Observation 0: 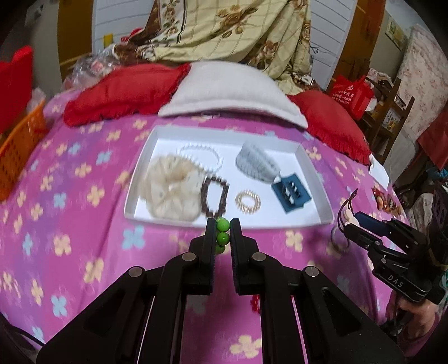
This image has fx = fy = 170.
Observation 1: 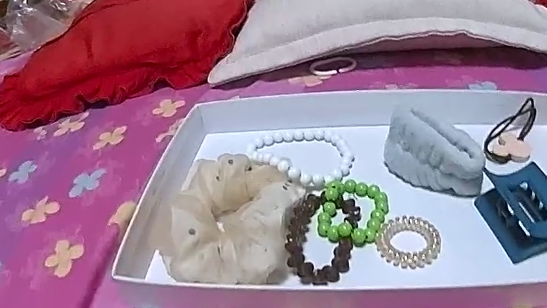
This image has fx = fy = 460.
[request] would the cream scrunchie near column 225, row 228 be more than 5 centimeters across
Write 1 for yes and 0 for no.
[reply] 1
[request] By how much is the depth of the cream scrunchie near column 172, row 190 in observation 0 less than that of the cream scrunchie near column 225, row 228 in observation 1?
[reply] 4.6 centimeters.
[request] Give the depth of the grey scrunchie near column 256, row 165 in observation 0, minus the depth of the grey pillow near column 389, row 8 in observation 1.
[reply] -16.2 centimeters.
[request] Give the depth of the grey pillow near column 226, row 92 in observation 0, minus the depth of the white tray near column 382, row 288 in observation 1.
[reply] 16.1 centimeters.
